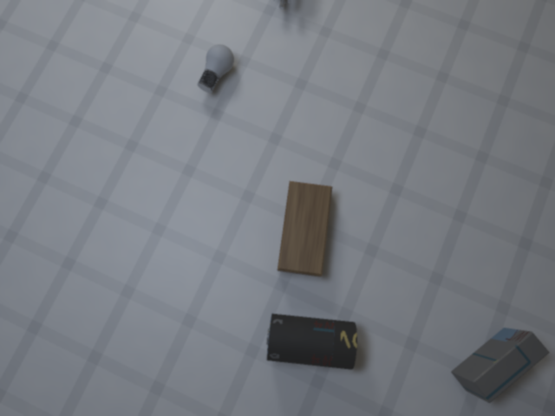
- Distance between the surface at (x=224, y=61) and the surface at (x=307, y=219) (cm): 15 centimetres
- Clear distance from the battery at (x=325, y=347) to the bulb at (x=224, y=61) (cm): 18 centimetres
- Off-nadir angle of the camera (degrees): 11°
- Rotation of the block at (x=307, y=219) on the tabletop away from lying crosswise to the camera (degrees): 82°
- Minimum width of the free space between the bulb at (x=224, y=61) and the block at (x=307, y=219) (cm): 10 centimetres
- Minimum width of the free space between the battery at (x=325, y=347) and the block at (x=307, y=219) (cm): 3 centimetres
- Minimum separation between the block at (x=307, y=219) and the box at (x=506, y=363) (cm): 12 centimetres
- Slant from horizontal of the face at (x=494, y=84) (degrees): 0°
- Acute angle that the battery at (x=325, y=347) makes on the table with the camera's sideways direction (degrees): 6°
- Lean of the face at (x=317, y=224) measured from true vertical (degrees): 90°
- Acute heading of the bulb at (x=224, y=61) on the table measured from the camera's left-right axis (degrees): 65°
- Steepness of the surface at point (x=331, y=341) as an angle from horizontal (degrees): 8°
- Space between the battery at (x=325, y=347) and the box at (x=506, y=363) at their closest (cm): 7 centimetres
